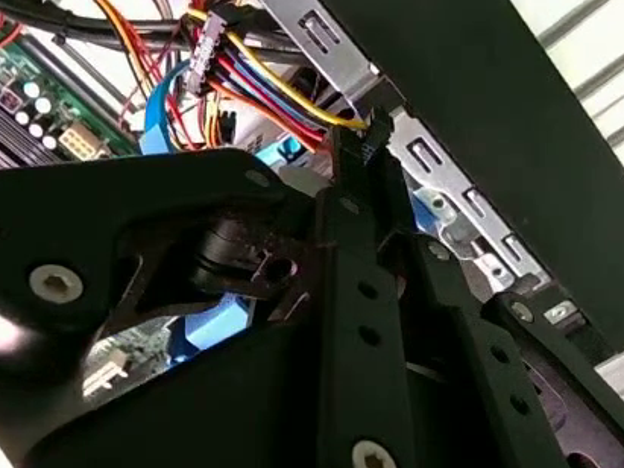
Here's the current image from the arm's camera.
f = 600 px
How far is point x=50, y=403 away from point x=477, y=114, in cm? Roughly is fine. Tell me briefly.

Looks like 13 cm.

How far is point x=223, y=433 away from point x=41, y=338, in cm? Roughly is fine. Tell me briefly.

Looks like 2 cm.

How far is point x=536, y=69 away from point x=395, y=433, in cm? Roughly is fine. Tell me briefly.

Looks like 12 cm.

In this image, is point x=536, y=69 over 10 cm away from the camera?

Yes

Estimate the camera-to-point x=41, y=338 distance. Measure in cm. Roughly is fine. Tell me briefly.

7 cm, roughly.

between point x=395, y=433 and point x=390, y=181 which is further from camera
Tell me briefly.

The farther one is point x=390, y=181.

